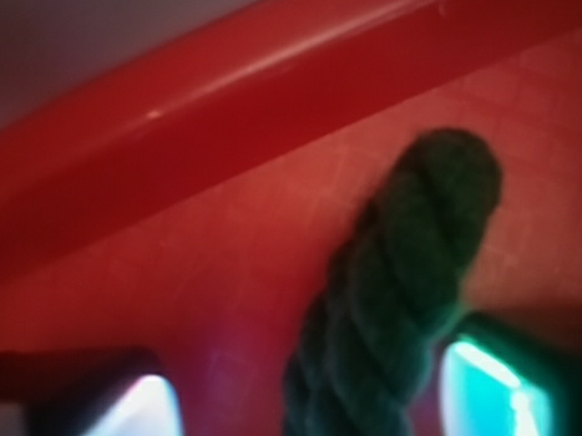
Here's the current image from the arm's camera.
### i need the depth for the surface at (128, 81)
6.5 cm

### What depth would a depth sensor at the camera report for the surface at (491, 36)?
6.8 cm

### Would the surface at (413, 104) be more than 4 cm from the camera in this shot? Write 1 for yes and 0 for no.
1

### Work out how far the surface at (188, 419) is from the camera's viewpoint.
7.0 cm

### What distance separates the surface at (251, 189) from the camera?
7.3 cm

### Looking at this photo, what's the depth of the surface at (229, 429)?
6.9 cm

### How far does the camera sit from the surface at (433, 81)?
7.1 cm

